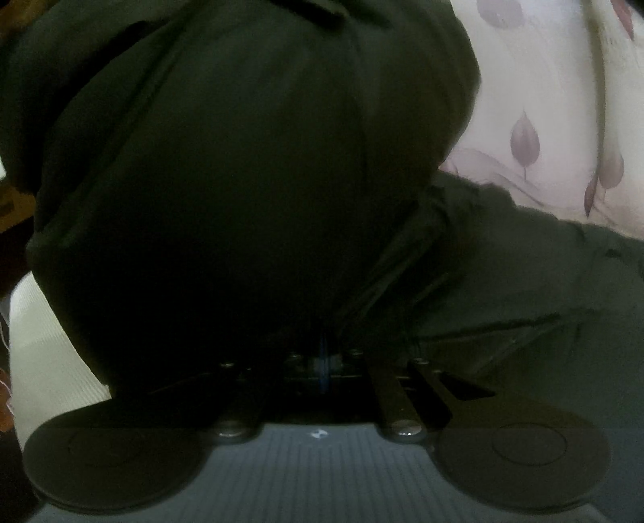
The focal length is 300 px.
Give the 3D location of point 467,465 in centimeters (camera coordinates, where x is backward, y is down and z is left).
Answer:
(-4.2, 3.6, -2.8)

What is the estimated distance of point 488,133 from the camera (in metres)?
0.417

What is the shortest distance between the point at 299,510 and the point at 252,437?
0.022m

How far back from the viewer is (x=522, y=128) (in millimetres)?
375

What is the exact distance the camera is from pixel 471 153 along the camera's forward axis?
45.4 cm

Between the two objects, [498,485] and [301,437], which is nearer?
[498,485]

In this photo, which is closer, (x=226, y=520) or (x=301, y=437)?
(x=226, y=520)

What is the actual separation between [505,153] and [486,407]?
515mm

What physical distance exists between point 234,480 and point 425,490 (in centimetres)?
3.4

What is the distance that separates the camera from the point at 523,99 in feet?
1.135

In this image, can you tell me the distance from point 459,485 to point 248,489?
0.121 ft

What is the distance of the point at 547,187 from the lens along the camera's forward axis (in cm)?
39.6

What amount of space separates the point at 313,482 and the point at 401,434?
0.84 inches

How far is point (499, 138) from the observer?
1.344ft

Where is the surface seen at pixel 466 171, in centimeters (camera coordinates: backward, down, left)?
(-47.8, -18.1, -26.9)

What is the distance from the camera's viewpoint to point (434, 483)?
0.040 metres

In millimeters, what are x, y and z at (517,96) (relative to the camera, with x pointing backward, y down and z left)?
(-350, -289, -327)

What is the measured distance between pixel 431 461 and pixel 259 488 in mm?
33

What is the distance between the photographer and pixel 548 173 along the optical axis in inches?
15.13

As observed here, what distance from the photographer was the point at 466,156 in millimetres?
463
